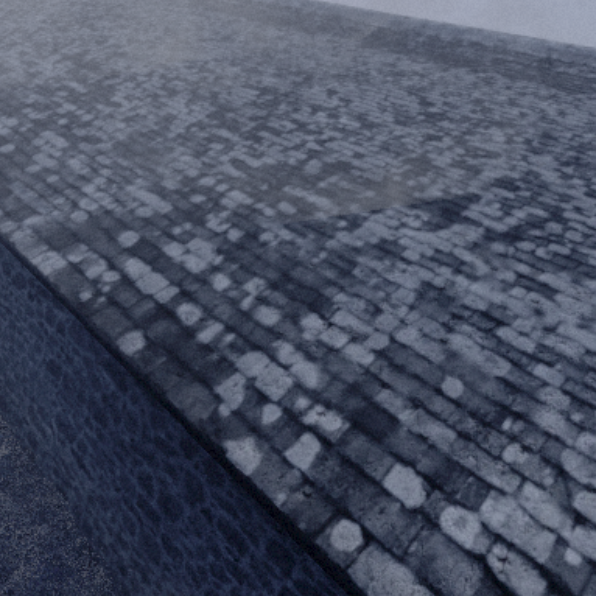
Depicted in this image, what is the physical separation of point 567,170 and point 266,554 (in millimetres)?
5908

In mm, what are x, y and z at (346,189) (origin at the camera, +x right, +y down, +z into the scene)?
(717, -1558, 7012)

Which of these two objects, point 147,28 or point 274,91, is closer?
point 274,91

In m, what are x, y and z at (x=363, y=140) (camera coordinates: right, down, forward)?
(1.09, -2.54, 7.90)

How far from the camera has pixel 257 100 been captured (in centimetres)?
971

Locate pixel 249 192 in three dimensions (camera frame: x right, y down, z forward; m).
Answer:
(-0.66, -1.56, 7.42)

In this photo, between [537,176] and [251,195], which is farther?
[251,195]

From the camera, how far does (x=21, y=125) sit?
10457 mm

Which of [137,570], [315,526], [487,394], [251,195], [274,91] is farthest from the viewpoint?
[274,91]

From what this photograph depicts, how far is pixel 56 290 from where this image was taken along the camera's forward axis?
22.1 feet

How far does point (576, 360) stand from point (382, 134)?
497 cm

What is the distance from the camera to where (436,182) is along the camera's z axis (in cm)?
671

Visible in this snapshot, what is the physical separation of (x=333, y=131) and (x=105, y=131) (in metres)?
4.41

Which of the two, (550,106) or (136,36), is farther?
(136,36)

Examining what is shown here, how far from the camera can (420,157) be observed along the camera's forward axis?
7233mm

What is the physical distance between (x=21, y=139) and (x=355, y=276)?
25.3ft

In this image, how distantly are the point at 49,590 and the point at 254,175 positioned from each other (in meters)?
5.80

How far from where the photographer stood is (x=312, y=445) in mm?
4474

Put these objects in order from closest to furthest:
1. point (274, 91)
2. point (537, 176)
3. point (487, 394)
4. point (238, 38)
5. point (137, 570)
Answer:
point (487, 394), point (137, 570), point (537, 176), point (274, 91), point (238, 38)

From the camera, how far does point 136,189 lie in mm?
8069

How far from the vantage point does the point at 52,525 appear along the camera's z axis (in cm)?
671

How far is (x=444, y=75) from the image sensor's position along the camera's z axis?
359 inches

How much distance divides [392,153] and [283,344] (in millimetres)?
3819
